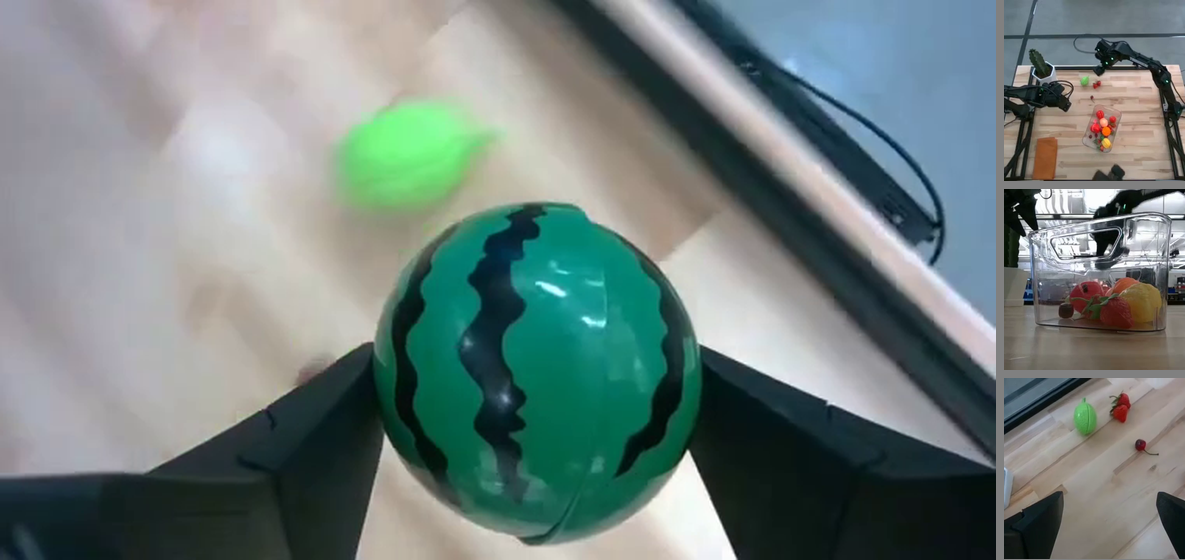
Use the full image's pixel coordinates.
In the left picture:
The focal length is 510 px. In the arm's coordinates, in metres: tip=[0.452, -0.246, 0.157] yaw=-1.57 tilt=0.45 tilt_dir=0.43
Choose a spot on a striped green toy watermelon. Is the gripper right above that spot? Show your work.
Striped green toy watermelon: pixel (536, 374)
Where the gripper would land: (544, 364)
Gap right in the image ≈ 0.003 m
Gap up in the image ≈ 0.003 m
Image right, in the arm's axes = (cos(yaw), sin(yaw)) = (cos(-1.57), sin(-1.57)) = (0.001, -1.000)
Image up, in the arm's axes = (-sin(yaw), cos(yaw)) = (1.000, 0.001)
Move = gap right × image right + gap up × image up = 0.003 × (0.001, -1.000) + 0.003 × (1.000, 0.001) = (0.003, -0.003) m
Target = tip + move = (0.452, -0.246) + (0.003, -0.003) = (0.455, -0.249) m
Distance to move = √(0.003² + (-0.003)²) = 0.004 m
Lined up (within 0.02 m)? 0.004 < 0.02, so yes
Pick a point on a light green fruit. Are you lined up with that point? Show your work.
Light green fruit: pixel (409, 152)
Where the gripper would land: (544, 364)
Gap right in the image ≈ -0.072 m
Gap up in the image ≈ 0.080 m
Image right, in the arm's axes = (cos(yaw), sin(yaw)) = (cos(-1.57), sin(-1.57)) = (0.001, -1.000)
Image up, in the arm's axes = (-sin(yaw), cos(yaw)) = (1.000, 0.001)
Move = gap right × image right + gap up × image up = -0.072 × (0.001, -1.000) + 0.080 × (1.000, 0.001) = (0.080, 0.072) m
Target = tip + move = (0.452, -0.246) + (0.080, 0.072) = (0.532, -0.174) m
Distance to move = √(0.080² + 0.072²) = 0.108 m
Lined up (within 0.02 m)? 0.108 ≥ 0.02, so no
